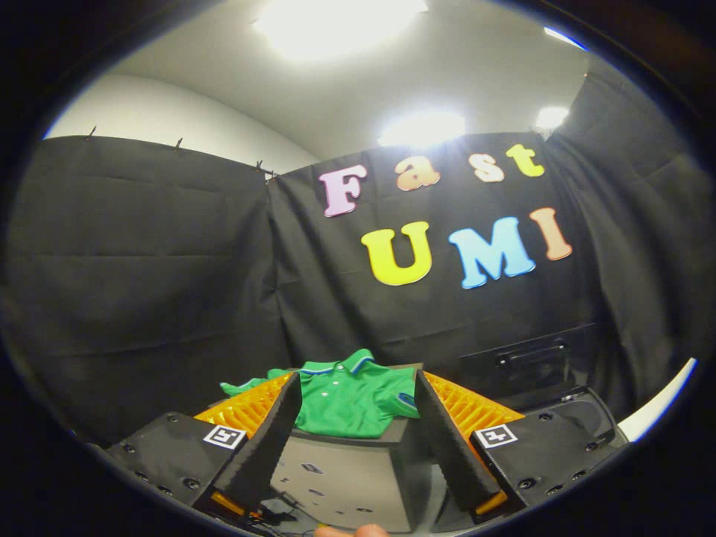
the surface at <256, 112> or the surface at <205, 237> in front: the surface at <205, 237>
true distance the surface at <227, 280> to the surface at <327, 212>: 0.627 m
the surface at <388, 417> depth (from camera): 0.270 m
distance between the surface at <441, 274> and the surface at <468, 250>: 0.179 m
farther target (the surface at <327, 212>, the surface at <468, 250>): the surface at <327, 212>
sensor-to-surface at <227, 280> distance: 0.919 m
